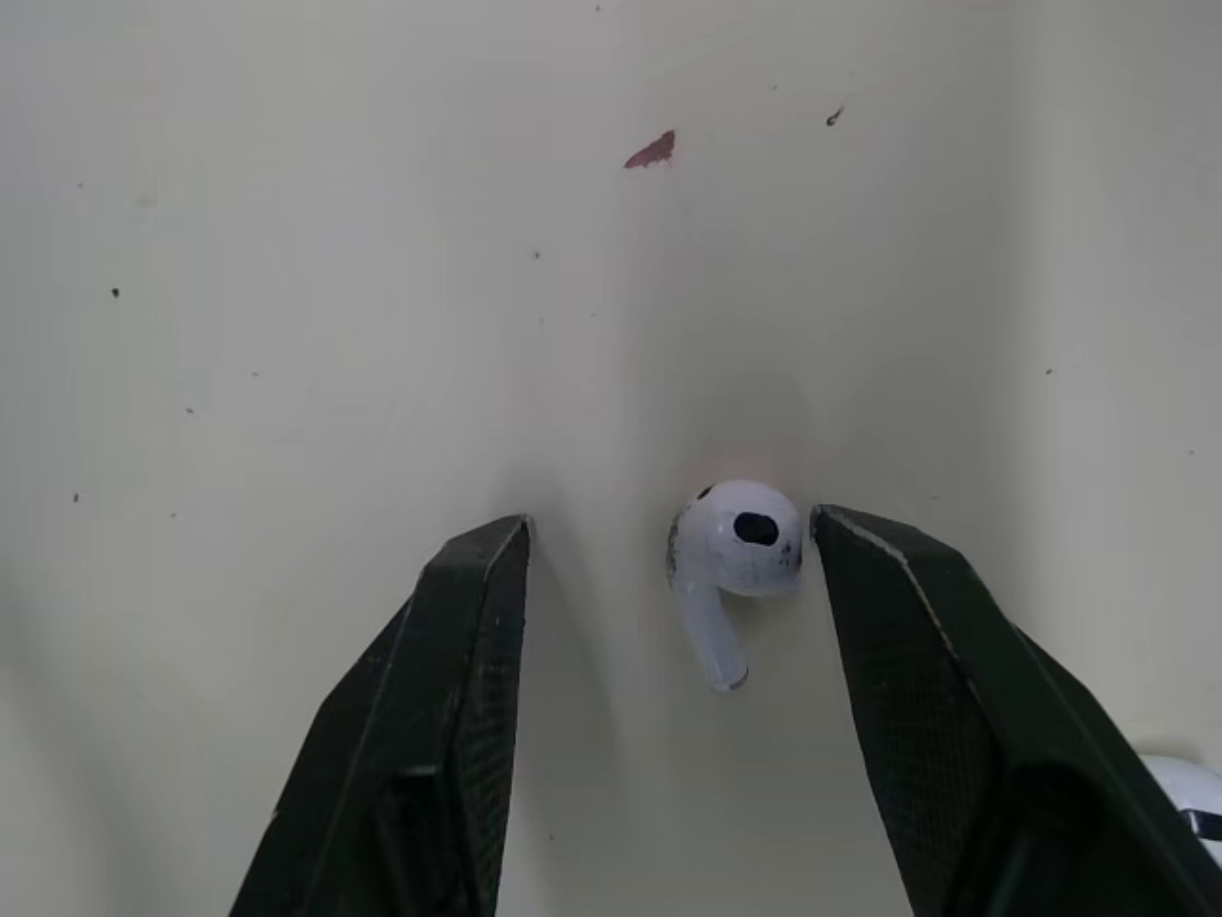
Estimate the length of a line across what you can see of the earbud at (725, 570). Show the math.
Actual size ≈ 2.3 cm
Opposite edges: (690, 634), (771, 487)
Apparent size = √((771 − 690)² + (634 − 487)²) = 168 px
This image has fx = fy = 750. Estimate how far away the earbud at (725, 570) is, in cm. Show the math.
Distance from the camera = focal length × actual size ÷ apparent size = 750 × 2.3 ÷ 168 = 10.3 cm
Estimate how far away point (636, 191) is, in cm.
9.6
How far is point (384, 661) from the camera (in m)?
0.070
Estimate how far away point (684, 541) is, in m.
0.101
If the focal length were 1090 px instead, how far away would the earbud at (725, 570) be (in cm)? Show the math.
Distance from the camera = focal length × actual size ÷ apparent size = 1090 × 2.3 ÷ 168 = 14.9 cm
